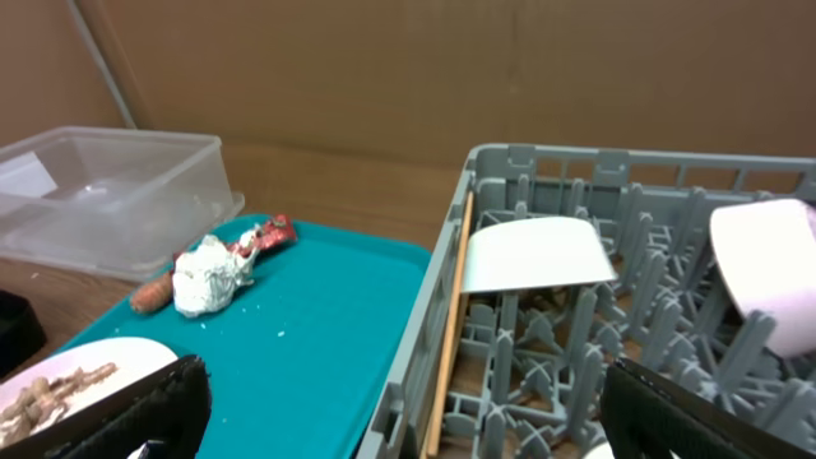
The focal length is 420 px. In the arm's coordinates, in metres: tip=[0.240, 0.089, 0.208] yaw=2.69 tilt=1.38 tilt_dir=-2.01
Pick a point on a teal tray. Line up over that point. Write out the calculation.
Teal tray: at (298, 378)
Going straight down, the gripper lands: below the picture
Error right in the picture ≈ -0.106 m
Error up in the picture ≈ 0.154 m
Picture right, in the arm's axes = (cos(yaw), sin(yaw)) = (cos(2.69), sin(2.69)) = (-0.900, 0.436)
Picture up, in the arm's axes = (-sin(yaw), cos(yaw)) = (-0.436, -0.900)
Move = error right · picture right + error up · picture up = -0.106 · (-0.900, 0.436) + 0.154 · (-0.436, -0.900) = (0.028, -0.185) m
Target = tip + move = (0.240, 0.089) + (0.028, -0.185) = (0.268, -0.096) m
Distance to move = √(0.028² + (-0.185)²) = 0.187 m
Already lined up (within 0.02 m)? 0.187 ≥ 0.02, so no
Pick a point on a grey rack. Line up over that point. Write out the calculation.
Grey rack: at (706, 352)
Going straight down, the gripper lands: below the picture
Error right in the picture ≈ 0.223 m
Error up in the picture ≈ 0.149 m
Picture right, in the arm's axes = (cos(yaw), sin(yaw)) = (cos(2.69), sin(2.69)) = (-0.900, 0.436)
Picture up, in the arm's axes = (-sin(yaw), cos(yaw)) = (-0.436, -0.900)
Move = error right · picture right + error up · picture up = 0.223 · (-0.900, 0.436) + 0.149 · (-0.436, -0.900) = (-0.266, -0.037) m
Target = tip + move = (0.240, 0.089) + (-0.266, -0.037) = (-0.026, 0.052) m
Distance to move = √((-0.266)² + (-0.037)²) = 0.269 m
Already lined up (within 0.02 m)? 0.269 ≥ 0.02, so no
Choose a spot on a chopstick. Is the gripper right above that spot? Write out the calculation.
Chopstick: at (454, 324)
Going straight down, the gripper lands: below the picture
Error right in the picture ≈ 0.027 m
Error up in the picture ≈ 0.158 m
Picture right, in the arm's axes = (cos(yaw), sin(yaw)) = (cos(2.69), sin(2.69)) = (-0.900, 0.436)
Picture up, in the arm's axes = (-sin(yaw), cos(yaw)) = (-0.436, -0.900)
Move = error right · picture right + error up · picture up = 0.027 · (-0.900, 0.436) + 0.158 · (-0.436, -0.900) = (-0.093, -0.130) m
Target = tip + move = (0.240, 0.089) + (-0.093, -0.130) = (0.147, -0.041) m
Distance to move = √((-0.093)² + (-0.130)²) = 0.160 m
Lined up (within 0.02 m)? 0.160 ≥ 0.02, so no
